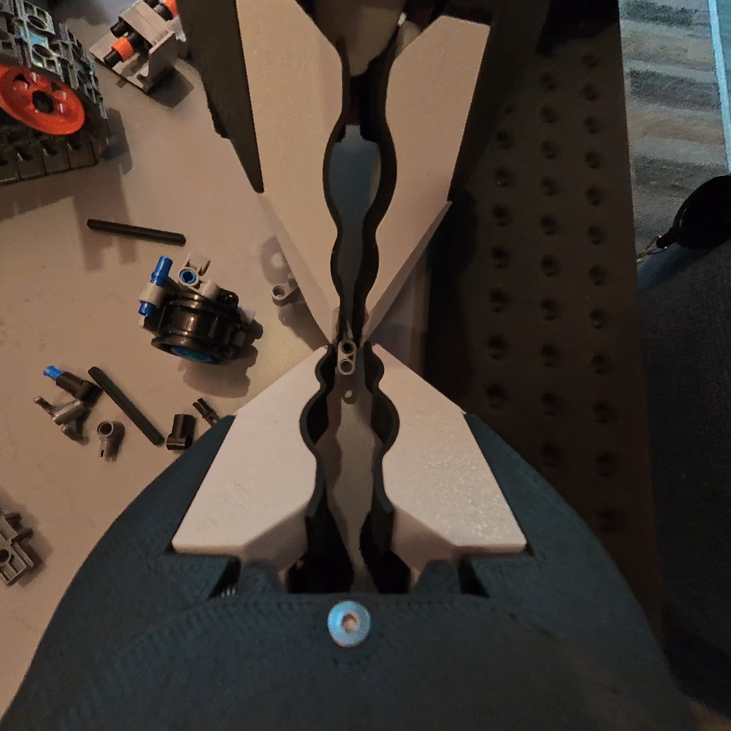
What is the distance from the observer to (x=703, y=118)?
174.9cm

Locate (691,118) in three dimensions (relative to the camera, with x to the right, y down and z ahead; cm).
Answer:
(150.8, -113.6, 174.2)

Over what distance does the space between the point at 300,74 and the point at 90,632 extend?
12.6cm

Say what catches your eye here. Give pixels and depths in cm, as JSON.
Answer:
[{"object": "grey tabletop", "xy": [29, 328], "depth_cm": 15.7}, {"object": "orange-wheeled track", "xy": [35, 94], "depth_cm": 15.8}]

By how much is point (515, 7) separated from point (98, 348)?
0.193 metres

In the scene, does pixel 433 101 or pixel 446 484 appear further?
pixel 433 101

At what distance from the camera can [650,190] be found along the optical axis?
160.2cm

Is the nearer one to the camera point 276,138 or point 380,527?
point 380,527

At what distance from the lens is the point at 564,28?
0.675 ft

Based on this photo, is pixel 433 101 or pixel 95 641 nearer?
pixel 95 641

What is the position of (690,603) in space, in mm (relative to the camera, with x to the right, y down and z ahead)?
(149, 110, 159)

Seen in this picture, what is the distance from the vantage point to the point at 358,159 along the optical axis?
0.198 m

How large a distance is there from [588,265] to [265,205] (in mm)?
147

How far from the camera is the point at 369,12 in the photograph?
0.100m

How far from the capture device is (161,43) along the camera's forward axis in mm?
177

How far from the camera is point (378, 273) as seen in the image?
0.123 m

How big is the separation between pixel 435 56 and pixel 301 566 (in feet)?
0.582

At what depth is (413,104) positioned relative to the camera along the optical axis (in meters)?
0.100
